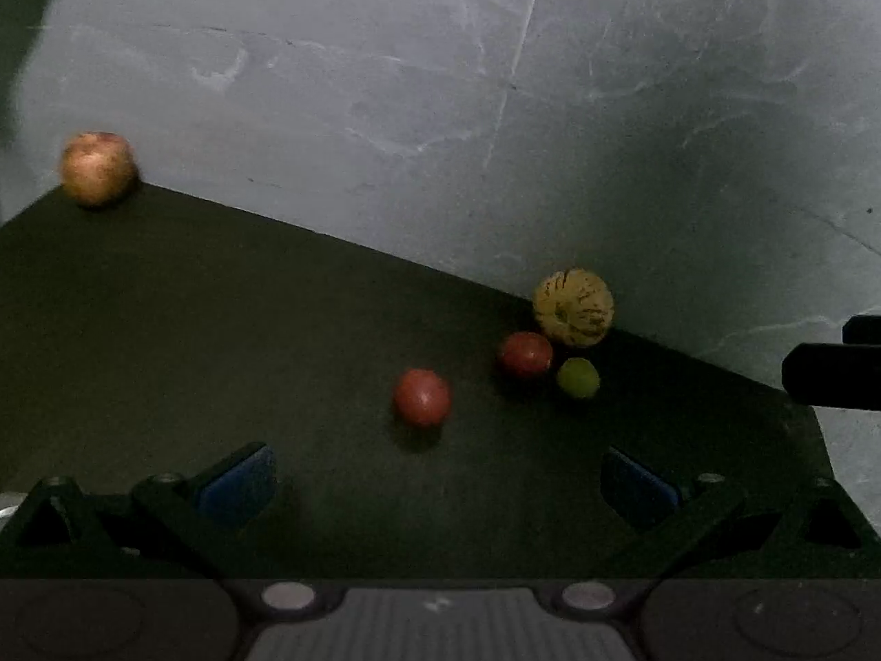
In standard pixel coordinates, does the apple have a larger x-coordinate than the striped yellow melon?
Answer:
no
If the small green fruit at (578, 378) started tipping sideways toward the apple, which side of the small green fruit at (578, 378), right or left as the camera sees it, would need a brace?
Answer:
left
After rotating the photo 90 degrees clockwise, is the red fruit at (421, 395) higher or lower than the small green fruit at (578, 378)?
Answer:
higher
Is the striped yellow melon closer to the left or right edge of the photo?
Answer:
right
